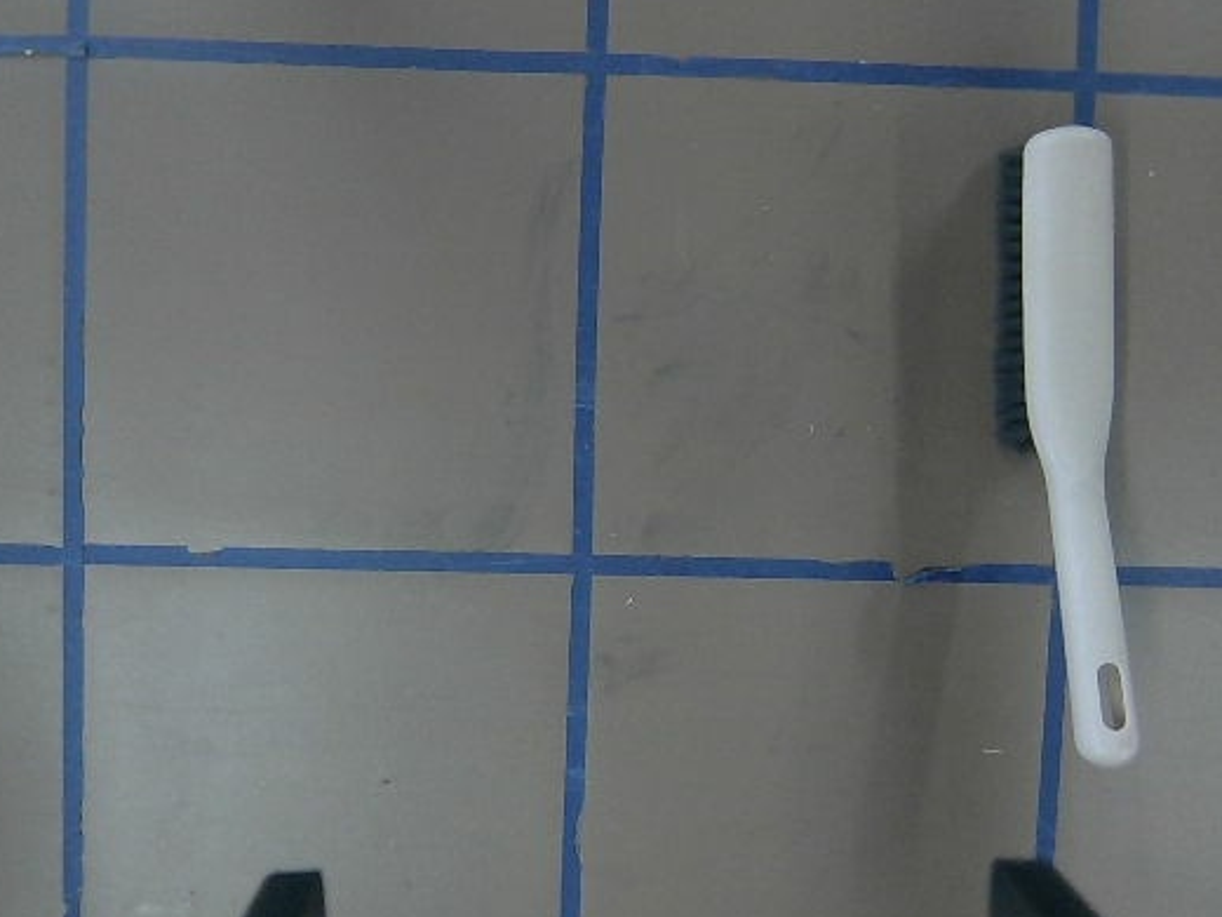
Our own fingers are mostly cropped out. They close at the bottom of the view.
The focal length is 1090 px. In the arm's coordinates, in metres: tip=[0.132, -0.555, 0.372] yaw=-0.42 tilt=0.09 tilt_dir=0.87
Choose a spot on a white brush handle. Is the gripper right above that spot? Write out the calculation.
White brush handle: at (1070, 161)
Spot straight below the gripper: (580, 610)
Gap right in the picture ~ 0.224 m
Gap up in the picture ~ 0.203 m
Picture right, in the arm's axes = (cos(yaw), sin(yaw)) = (cos(-0.42), sin(-0.42)) = (0.913, -0.408)
Picture up, in the arm's axes = (-sin(yaw), cos(yaw)) = (0.408, 0.913)
Move = gap right * picture right + gap up * picture up = 0.224 * (0.913, -0.408) + 0.203 * (0.408, 0.913) = (0.287, 0.094) m
Goal = tip + move = (0.132, -0.555) + (0.287, 0.094) = (0.419, -0.461) m
Length of the move = sqrt(0.287**2 + 0.094**2) = 0.302 m
Lined up (within 0.02 m)? 0.302 >= 0.02, so no
